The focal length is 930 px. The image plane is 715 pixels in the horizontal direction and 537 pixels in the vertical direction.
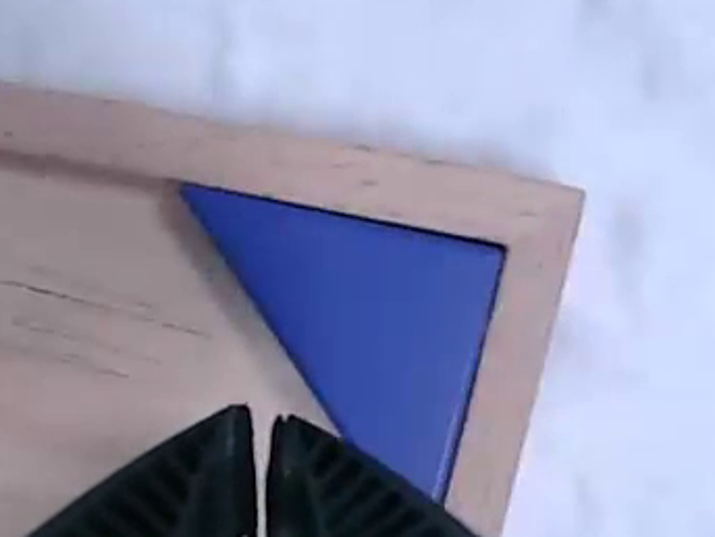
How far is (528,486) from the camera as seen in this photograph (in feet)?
0.493

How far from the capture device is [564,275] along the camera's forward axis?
0.457 ft

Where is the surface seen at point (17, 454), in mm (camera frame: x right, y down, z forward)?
(-54, 30, 147)

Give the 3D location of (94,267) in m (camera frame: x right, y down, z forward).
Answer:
(-0.041, 0.000, 0.143)

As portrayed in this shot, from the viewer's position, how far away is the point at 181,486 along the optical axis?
110 mm

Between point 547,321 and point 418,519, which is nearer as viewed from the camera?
point 418,519

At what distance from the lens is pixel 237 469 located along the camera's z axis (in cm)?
11.9

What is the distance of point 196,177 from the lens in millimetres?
136

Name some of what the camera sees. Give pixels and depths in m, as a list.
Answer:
- dark blue triangle (371,325): 0.140 m

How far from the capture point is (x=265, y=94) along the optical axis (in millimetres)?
141

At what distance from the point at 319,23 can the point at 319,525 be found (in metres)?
0.074

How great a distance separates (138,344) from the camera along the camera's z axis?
0.145 m

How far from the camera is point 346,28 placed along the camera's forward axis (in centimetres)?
14.0

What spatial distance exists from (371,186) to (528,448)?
4.9cm

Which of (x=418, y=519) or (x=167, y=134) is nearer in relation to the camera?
(x=418, y=519)

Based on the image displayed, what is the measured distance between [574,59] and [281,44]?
0.142ft
